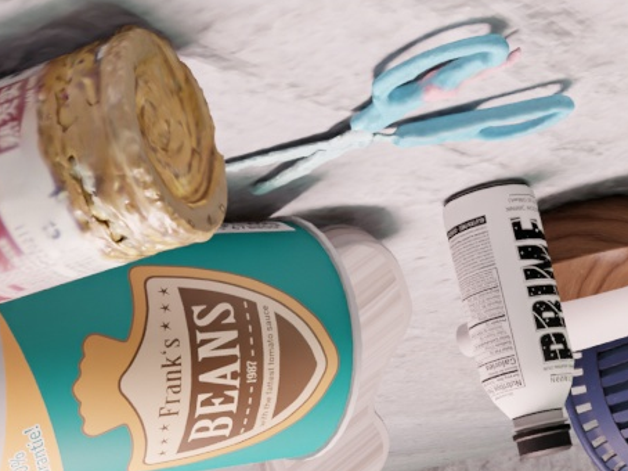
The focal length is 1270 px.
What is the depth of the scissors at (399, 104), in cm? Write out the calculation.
Edges: (225, 165), (566, 81)
Physical span across the line of sight ~ 12.0 cm
Span in pixels = sqrt((566 - 225)**2 + (165 - 81)**2) = 351 px
Distance from the camera = focal length * physical span / span in pixels = 1270 * 12.0 / 351 = 43.4 cm
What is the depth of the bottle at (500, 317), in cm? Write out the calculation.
Edges: (483, 182), (540, 452)
Physical span across the line of sight ~ 11.8 cm
Span in pixels = sqrt((540 - 483)**2 + (452 - 182)**2) = 276 px
Distance from the camera = focal length * physical span / span in pixels = 1270 * 11.8 / 276 = 54.3 cm
